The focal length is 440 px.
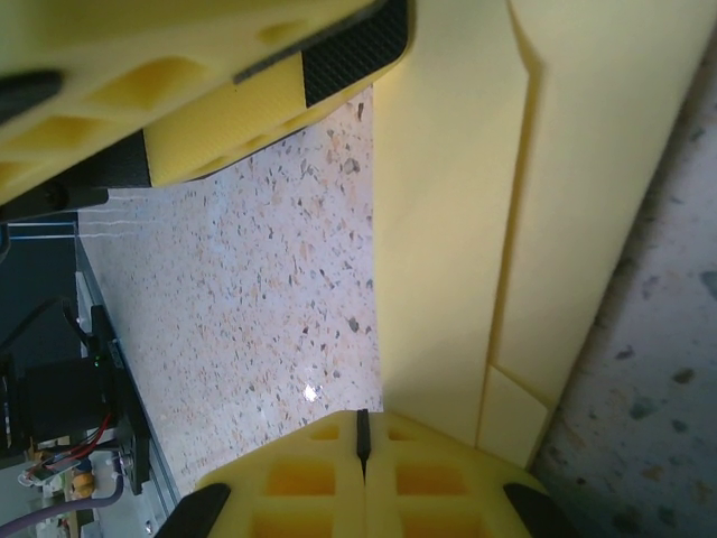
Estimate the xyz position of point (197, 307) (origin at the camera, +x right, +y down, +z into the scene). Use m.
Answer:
(-0.074, 0.015, 0.199)

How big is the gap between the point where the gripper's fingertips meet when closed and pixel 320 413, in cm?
3.1

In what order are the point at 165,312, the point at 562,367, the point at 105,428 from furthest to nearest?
the point at 105,428
the point at 165,312
the point at 562,367

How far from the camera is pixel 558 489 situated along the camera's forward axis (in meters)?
0.067

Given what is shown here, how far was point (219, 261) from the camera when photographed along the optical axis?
0.562ft

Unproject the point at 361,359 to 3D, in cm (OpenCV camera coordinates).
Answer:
(0.0, 2.0, 10.4)

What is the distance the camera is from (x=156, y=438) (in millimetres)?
302

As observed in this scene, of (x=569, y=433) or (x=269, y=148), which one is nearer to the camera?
(x=569, y=433)

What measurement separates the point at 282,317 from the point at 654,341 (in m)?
0.099

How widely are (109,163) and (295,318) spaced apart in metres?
0.061

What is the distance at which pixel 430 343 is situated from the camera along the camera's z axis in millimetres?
79

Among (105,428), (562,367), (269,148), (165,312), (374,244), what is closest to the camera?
(562,367)

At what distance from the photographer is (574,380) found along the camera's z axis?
0.208ft

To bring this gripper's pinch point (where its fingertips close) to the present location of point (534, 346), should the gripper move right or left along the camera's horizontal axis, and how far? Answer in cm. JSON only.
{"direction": "right", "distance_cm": 2.4}

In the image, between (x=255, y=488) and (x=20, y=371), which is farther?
(x=20, y=371)

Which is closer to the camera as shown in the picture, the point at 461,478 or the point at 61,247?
the point at 461,478

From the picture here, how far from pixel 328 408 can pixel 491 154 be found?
0.264 ft

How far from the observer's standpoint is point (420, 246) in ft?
0.259

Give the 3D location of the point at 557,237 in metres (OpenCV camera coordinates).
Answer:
(0.027, -0.005, 0.059)

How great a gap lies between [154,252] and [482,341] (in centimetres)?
23.3

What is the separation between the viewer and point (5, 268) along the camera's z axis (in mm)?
565

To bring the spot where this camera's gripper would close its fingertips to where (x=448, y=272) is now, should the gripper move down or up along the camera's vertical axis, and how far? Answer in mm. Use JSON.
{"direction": "up", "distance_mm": 35}

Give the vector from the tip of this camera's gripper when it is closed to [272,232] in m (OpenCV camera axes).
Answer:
(-0.028, -0.047, 0.040)

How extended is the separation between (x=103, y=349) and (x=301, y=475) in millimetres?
406

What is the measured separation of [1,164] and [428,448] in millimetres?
71

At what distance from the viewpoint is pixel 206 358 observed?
0.195 m

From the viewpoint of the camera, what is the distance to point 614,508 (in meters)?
0.060
